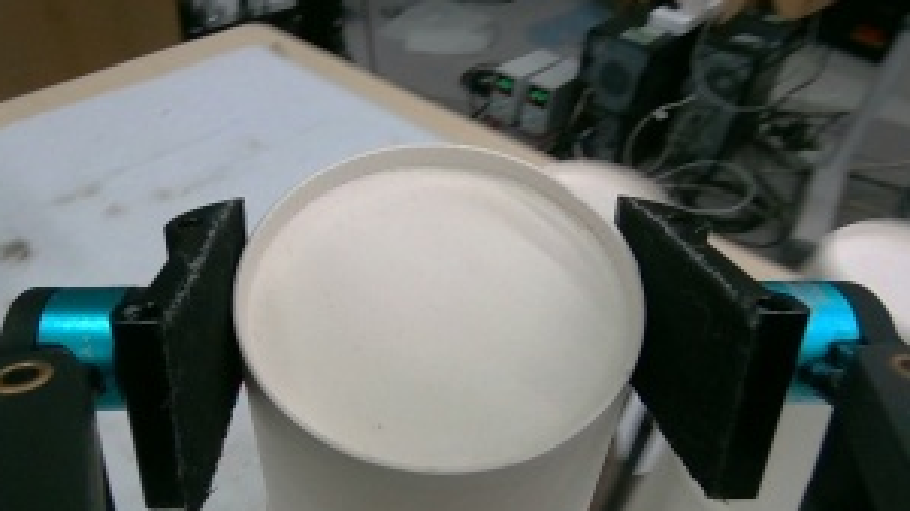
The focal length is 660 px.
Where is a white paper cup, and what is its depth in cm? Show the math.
Pixel: (442, 318)
Endpoints: (252, 397), (621, 397)
Span in pixels = 621 - 252 = 369 px
True span: about 4.8 cm
Depth = focal length * true span / span in pixels = 660 * 4.8 / 369 = 8.6 cm
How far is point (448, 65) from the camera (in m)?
2.315
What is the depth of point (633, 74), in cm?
157.6
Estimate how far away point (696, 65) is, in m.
1.643
